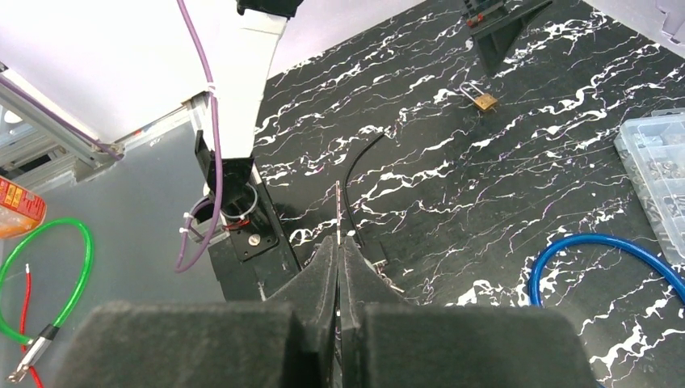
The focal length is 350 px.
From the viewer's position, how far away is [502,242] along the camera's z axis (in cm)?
47.9

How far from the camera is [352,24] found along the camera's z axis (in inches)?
29.84

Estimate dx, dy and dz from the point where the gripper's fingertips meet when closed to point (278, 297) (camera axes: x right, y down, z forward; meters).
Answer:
(-0.014, 0.005, -0.066)

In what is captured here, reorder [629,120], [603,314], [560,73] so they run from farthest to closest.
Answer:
[560,73] > [629,120] > [603,314]

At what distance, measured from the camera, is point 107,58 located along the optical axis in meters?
0.628

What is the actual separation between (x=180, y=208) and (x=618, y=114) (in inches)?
29.04

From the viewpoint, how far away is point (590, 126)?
538 millimetres

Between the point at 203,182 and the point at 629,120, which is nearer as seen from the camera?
the point at 629,120

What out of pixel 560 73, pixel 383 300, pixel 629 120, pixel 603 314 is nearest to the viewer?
pixel 383 300

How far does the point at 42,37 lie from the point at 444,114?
0.676m

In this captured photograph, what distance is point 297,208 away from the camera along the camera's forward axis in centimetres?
57.1

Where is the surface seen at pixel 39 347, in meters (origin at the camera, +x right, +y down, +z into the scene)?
(-0.462, 0.228, 0.527)

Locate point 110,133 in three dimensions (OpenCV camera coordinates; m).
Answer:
(-0.495, -0.136, 0.738)

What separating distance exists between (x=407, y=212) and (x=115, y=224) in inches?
20.66

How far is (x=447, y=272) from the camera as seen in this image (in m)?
0.474

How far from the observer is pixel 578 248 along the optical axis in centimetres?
45.5

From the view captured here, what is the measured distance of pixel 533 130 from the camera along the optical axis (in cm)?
55.5

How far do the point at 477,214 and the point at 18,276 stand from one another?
2.588 ft

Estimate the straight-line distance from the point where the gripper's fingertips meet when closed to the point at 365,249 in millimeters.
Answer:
357

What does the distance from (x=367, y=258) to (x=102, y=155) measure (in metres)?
0.602

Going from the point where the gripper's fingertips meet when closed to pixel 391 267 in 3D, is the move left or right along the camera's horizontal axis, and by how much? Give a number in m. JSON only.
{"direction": "right", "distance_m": 0.070}

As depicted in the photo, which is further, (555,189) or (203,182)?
(203,182)

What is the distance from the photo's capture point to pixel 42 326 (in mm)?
560

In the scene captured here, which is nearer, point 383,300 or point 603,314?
point 383,300

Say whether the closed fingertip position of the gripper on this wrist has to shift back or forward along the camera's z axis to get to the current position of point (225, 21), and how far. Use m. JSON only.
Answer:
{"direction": "forward", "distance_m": 0.221}

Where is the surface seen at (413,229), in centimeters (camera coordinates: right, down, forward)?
(10.4, 4.7, 51.3)

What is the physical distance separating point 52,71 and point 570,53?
0.912 meters
